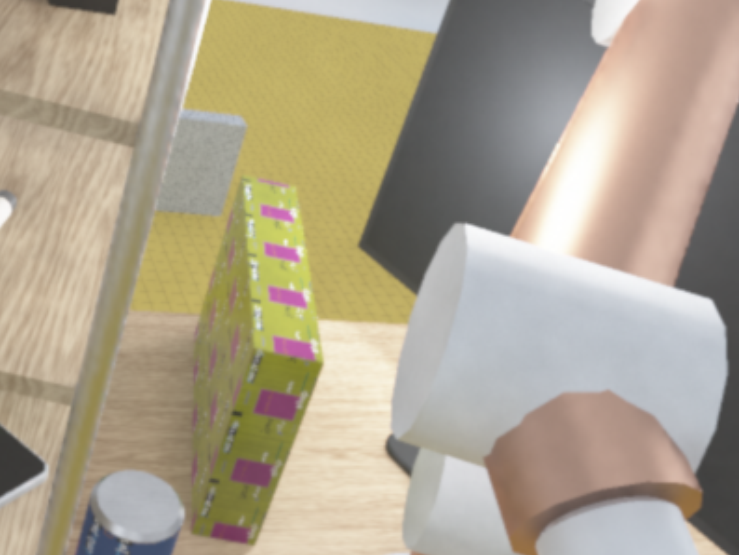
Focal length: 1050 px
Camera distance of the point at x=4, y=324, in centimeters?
52.4
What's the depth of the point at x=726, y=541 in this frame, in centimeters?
90.6
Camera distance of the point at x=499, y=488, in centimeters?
43.1
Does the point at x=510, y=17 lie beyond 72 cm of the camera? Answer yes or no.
Yes
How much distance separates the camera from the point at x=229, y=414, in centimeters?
81.2
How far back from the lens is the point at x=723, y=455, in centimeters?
89.7
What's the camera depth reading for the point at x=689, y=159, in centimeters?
52.8
